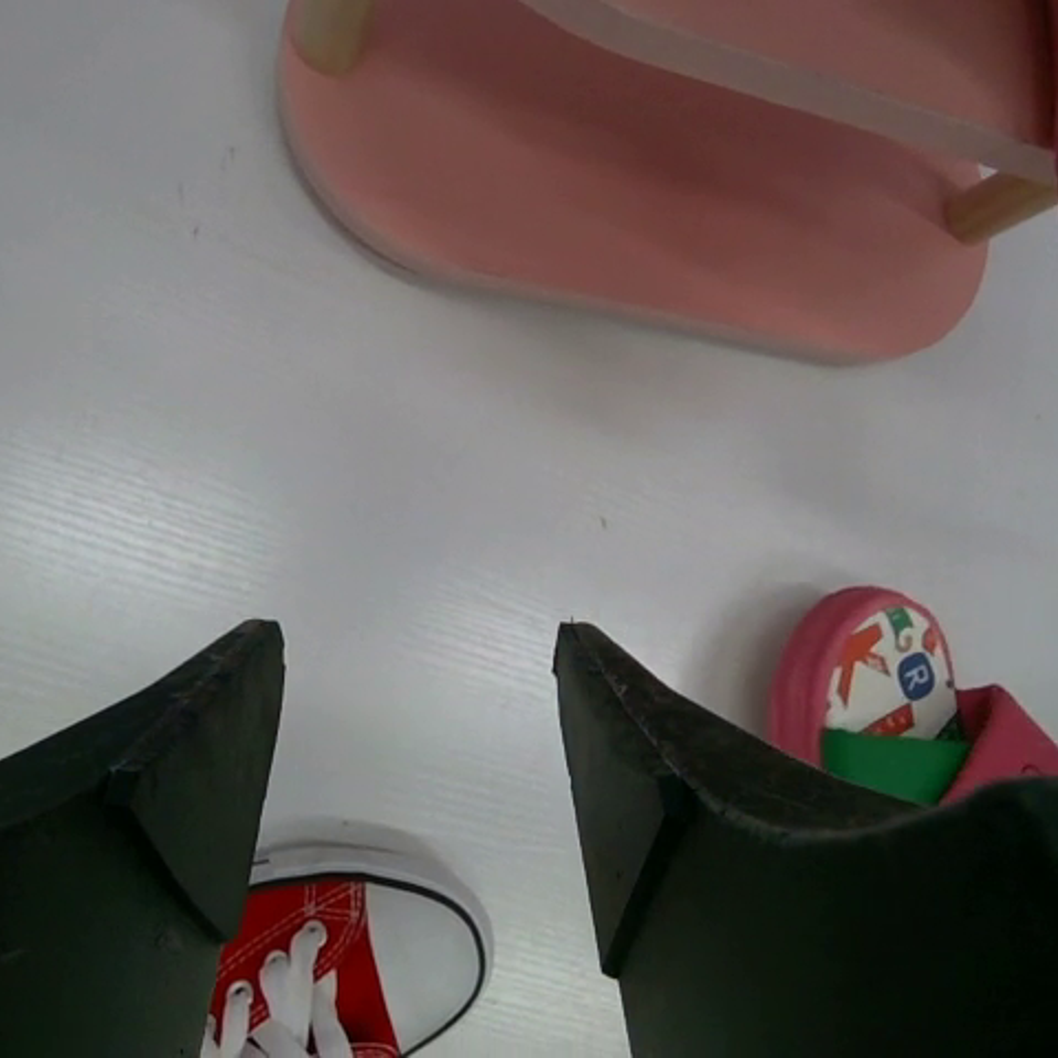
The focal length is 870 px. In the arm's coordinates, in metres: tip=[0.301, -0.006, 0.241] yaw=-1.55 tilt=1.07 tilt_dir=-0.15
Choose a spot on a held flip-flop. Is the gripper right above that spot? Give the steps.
Held flip-flop: pixel (891, 691)
Going straight down, the gripper lands at: (273, 660)
Gap right in the picture ≈ 0.278 m
Gap up in the picture ≈ -0.015 m
Picture right, in the arm's axes = (cos(yaw), sin(yaw)) = (cos(-1.55), sin(-1.55)) = (0.021, -1.000)
Picture up, in the arm's axes = (-sin(yaw), cos(yaw)) = (1.000, 0.021)
Move = gap right × picture right + gap up × picture up = 0.278 × (0.021, -1.000) + (-0.015) × (1.000, 0.021) = (-0.009, -0.278) m
Goal = tip + move = (0.301, -0.006) + (-0.009, -0.278) = (0.292, -0.284) m
Distance to move = √((-0.009)² + (-0.278)²) = 0.278 m
Lined up (within 0.02 m)? 0.278 ≥ 0.02, so no
